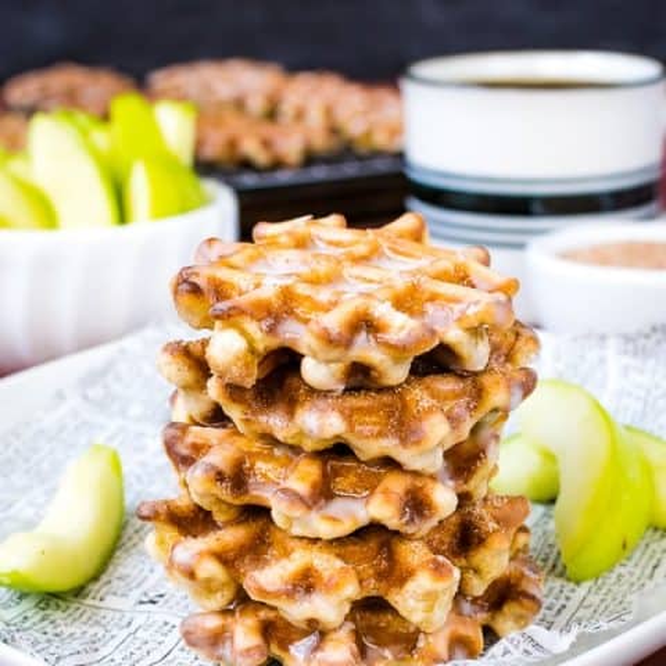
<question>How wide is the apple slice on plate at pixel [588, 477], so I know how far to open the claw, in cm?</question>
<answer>2.3 cm</answer>
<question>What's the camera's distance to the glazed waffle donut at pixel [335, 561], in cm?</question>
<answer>52.4 cm</answer>
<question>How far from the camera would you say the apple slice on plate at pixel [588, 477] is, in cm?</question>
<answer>60.5 cm</answer>
